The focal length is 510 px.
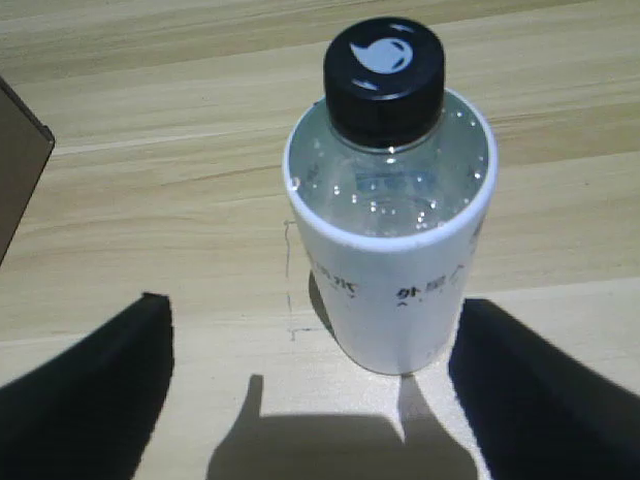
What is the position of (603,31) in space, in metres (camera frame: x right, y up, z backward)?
(0.204, 0.151, -0.366)

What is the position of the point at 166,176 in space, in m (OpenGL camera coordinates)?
(-0.108, 0.045, -0.357)

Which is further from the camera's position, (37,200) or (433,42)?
(37,200)

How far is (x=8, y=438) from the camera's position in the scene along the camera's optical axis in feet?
0.208

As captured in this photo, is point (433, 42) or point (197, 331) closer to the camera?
point (433, 42)

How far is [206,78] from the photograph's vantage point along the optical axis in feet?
1.309

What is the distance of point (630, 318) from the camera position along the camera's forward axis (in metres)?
0.268

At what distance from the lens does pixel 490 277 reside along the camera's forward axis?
11.38 inches

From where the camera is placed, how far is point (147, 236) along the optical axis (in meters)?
0.335

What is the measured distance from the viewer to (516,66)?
361 mm

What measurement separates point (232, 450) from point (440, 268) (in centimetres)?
16.7

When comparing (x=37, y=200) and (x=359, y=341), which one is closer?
(x=359, y=341)

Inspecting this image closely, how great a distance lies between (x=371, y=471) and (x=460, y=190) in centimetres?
16.8

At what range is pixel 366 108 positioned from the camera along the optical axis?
11.9cm

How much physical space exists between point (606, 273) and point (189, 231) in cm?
24.7

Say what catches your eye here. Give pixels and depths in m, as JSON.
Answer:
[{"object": "white bottle", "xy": [390, 251], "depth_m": 0.142}]

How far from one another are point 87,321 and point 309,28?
0.278m

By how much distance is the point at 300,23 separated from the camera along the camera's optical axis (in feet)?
1.362
